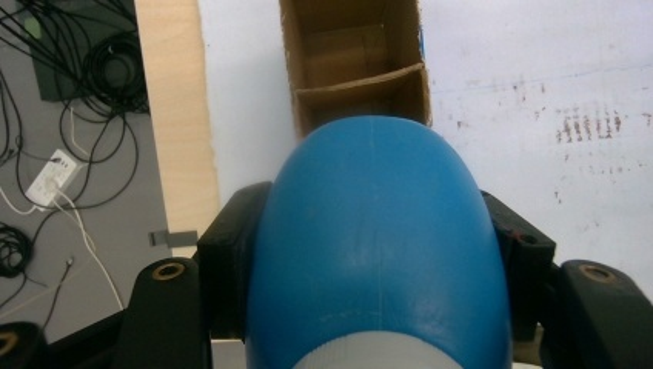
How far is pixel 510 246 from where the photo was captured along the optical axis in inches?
3.01

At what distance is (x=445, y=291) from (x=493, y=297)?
1.4cm

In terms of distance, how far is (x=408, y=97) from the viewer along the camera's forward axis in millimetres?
288

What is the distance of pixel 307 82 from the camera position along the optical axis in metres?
0.39

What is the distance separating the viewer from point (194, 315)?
0.06m

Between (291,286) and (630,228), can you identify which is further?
(630,228)

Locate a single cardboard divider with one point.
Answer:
(358, 79)

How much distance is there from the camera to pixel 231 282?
0.07m

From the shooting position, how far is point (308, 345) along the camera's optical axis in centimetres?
6.1

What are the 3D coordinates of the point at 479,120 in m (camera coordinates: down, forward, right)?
(-0.078, 0.400, 0.184)

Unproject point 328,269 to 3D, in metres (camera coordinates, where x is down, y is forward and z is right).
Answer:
(0.016, 0.065, 0.000)

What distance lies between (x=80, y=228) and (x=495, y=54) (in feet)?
4.59

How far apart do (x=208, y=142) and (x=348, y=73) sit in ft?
0.66

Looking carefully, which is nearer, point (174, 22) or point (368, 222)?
point (368, 222)

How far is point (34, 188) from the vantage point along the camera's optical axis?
3.957 ft

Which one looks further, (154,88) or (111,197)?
(111,197)

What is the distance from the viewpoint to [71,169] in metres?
1.19

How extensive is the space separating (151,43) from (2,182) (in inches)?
48.92
